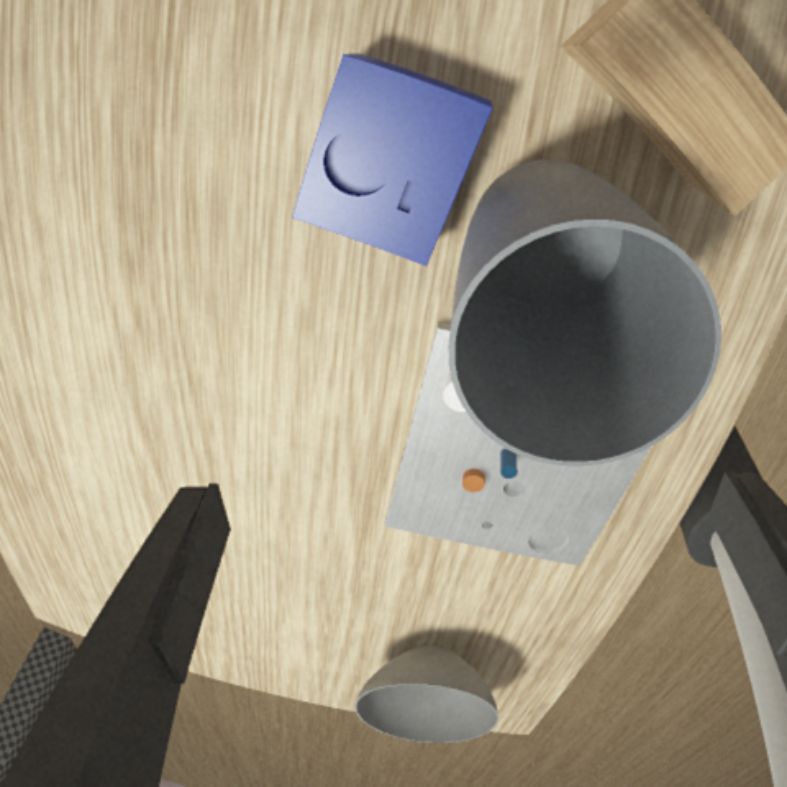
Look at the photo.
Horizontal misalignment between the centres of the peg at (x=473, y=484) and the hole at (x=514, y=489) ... 0.034 meters
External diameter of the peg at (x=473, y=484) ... 0.018 meters
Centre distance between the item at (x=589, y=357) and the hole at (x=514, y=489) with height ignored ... 0.202 meters
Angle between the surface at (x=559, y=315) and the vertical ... 6 deg
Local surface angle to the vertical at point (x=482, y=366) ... 1 deg
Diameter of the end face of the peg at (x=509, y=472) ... 0.013 meters
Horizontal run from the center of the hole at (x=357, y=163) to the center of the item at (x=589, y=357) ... 0.121 meters
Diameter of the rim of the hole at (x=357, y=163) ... 0.037 meters
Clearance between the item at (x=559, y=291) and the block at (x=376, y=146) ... 0.013 meters
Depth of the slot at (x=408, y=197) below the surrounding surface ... 0.005 meters
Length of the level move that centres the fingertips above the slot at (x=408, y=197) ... 0.041 meters
